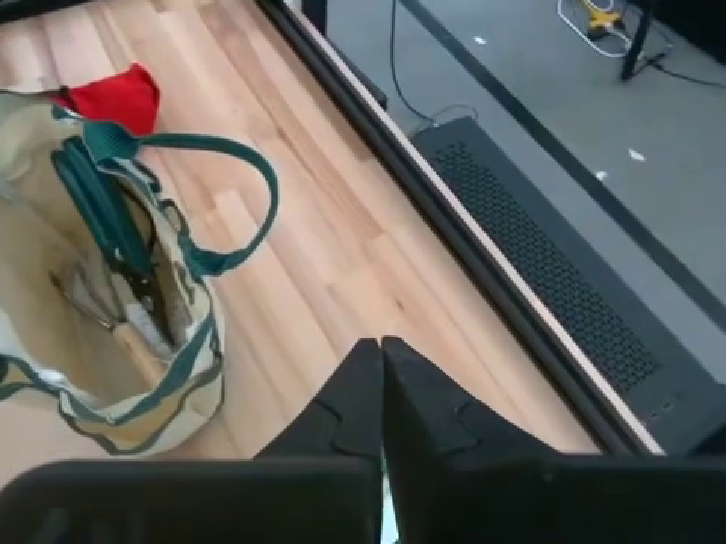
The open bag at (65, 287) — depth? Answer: That's 36.2 centimeters.
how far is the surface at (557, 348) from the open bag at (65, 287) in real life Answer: Best guess: 37.9 centimeters.
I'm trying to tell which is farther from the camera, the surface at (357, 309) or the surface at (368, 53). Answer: That's the surface at (368, 53).
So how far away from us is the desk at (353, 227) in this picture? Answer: Roughly 42.9 centimeters.
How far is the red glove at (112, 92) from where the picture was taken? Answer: About 41.2 centimeters.
